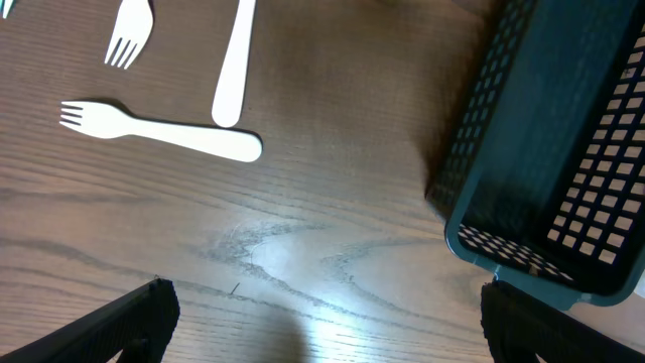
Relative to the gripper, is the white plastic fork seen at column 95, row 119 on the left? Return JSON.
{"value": true}
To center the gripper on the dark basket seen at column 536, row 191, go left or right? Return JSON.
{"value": "right"}
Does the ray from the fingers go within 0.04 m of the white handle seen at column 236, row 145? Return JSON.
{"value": false}
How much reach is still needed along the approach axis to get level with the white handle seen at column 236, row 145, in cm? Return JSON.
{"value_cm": 18.0}
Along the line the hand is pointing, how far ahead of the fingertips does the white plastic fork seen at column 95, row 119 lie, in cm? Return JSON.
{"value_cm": 18.1}
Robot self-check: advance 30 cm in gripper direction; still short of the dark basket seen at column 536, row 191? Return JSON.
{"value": false}
